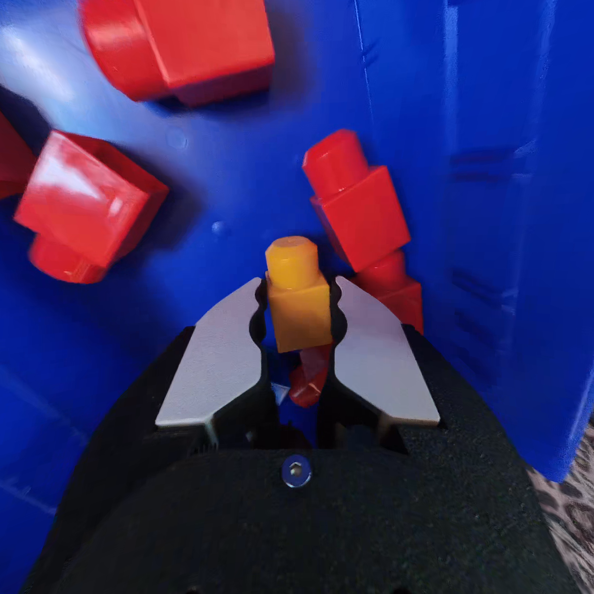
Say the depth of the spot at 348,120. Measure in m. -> 0.123
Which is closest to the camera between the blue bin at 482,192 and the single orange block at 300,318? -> blue bin
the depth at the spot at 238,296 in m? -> 0.110
